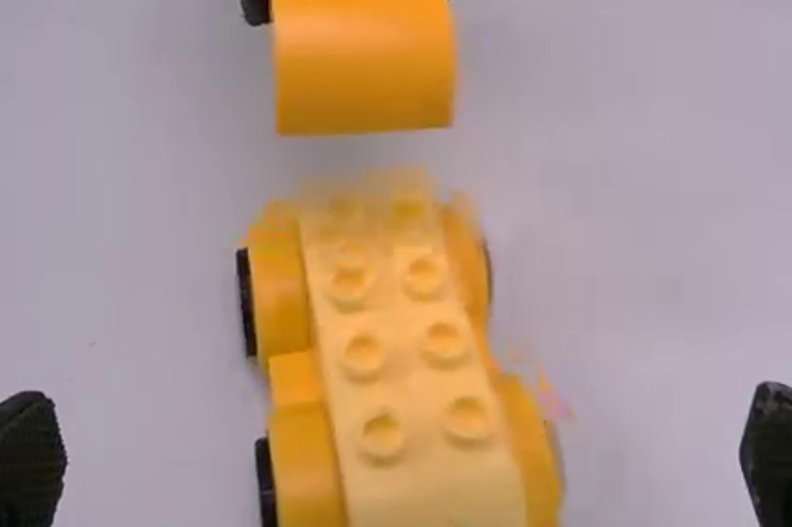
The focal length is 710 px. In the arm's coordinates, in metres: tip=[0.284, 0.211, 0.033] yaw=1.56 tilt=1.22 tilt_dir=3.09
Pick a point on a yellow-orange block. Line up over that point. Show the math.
Yellow-orange block: pixel (367, 58)
Where the gripper would land: (377, 516)
Error right in the image ≈ -0.008 m
Error up in the image ≈ 0.056 m
Image right, in the arm's axes = (cos(yaw), sin(yaw)) = (cos(1.56), sin(1.56)) = (0.011, 1.000)
Image up, in the arm's axes = (-sin(yaw), cos(yaw)) = (-1.000, 0.011)
Move = error right × image right + error up × image up = -0.008 × (0.011, 1.000) + 0.056 × (-1.000, 0.011) = (-0.056, -0.007) m
Target = tip + move = (0.284, 0.211) + (-0.056, -0.007) = (0.228, 0.204) m
Length of the move = √((-0.056)² + (-0.007)²) = 0.056 m
Lined up before moving (within 0.02 m)? 0.056 ≥ 0.02, so no
